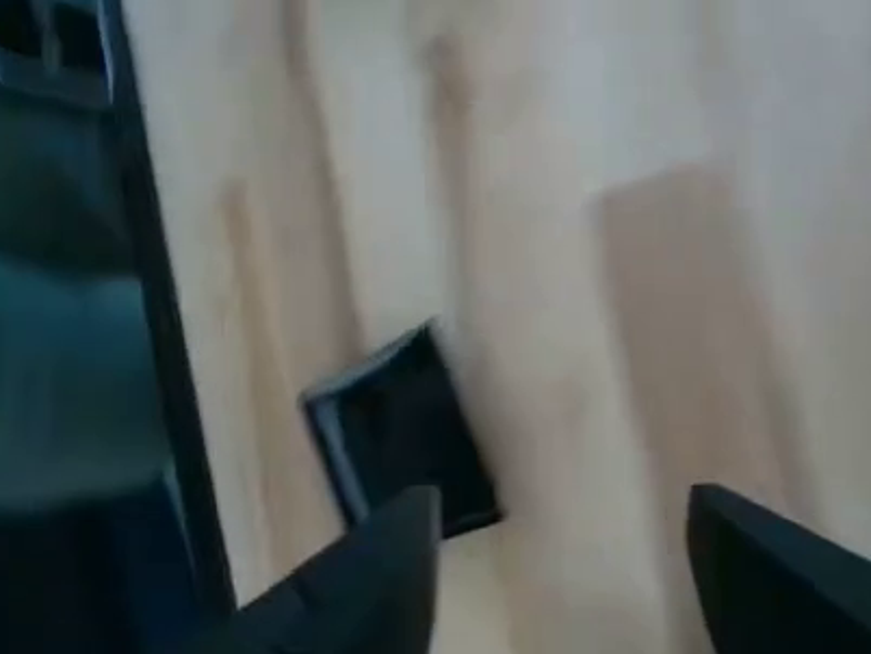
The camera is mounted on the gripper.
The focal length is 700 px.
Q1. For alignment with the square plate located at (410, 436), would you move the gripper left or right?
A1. left

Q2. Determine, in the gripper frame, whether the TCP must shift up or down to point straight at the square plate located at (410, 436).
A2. down

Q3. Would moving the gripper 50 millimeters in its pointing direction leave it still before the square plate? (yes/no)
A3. yes

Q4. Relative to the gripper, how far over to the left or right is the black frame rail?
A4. left by 158 millimeters

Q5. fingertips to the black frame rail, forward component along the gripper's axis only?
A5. 191 millimeters

